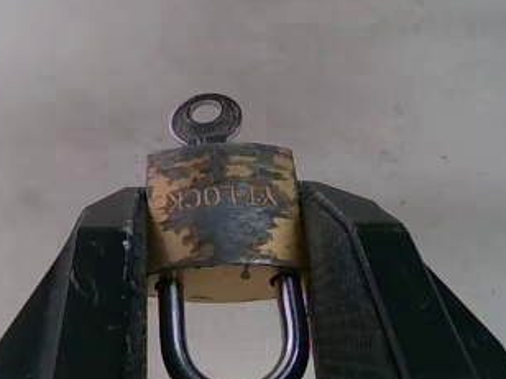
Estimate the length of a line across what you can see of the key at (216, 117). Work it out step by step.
True span ≈ 1.2 cm
Edges: (169, 122), (242, 115)
Span in the image = √((242 - 169)² + (122 - 115)²) = 73 px
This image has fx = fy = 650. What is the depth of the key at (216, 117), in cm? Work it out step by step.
Distance from the camera = focal length · true span / span in the image = 650 · 1.2 / 73 = 10.7 cm
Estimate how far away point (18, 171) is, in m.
0.17
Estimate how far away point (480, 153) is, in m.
0.17
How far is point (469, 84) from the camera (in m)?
0.18
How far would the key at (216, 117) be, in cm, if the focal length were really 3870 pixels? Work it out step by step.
Distance from the camera = focal length · true span / span in the image = 3870 · 1.2 / 73 = 63.6 cm
